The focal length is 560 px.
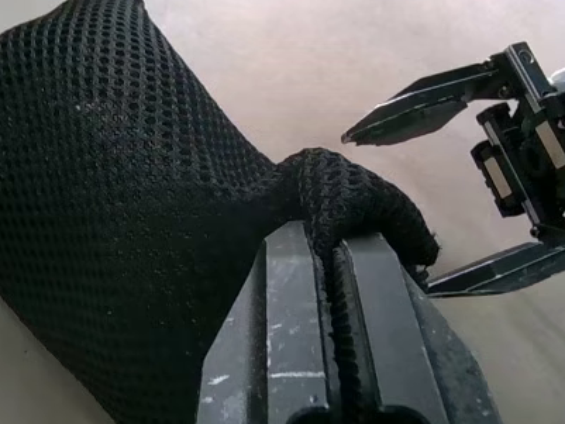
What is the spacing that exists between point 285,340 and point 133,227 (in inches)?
2.90

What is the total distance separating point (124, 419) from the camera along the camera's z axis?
13.1 centimetres

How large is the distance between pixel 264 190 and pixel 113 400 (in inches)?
2.43

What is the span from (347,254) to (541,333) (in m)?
0.212

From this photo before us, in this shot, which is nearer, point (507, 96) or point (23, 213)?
point (23, 213)

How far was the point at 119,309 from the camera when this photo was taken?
0.416 ft

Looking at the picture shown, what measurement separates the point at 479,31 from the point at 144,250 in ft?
1.258

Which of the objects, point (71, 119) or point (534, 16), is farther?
point (534, 16)

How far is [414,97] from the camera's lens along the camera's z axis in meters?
0.218

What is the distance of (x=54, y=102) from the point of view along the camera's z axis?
0.146 meters

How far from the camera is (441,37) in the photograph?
39.0cm

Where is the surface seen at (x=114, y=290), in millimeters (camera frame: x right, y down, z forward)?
(-39, 18, 128)

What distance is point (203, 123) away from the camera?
15.2 cm

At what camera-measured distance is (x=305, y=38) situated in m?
0.299

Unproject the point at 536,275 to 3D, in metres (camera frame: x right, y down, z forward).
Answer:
(0.091, 0.023, 0.204)

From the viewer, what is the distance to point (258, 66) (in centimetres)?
26.4

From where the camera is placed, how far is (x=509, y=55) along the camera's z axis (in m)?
0.217

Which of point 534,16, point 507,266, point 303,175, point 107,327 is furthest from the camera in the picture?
point 534,16

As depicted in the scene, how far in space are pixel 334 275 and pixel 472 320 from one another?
0.177 m

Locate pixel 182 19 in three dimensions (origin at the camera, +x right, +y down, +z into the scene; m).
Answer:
(-0.047, -0.091, 0.256)

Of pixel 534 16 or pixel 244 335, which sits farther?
pixel 534 16

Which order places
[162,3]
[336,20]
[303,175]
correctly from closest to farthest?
[303,175]
[162,3]
[336,20]
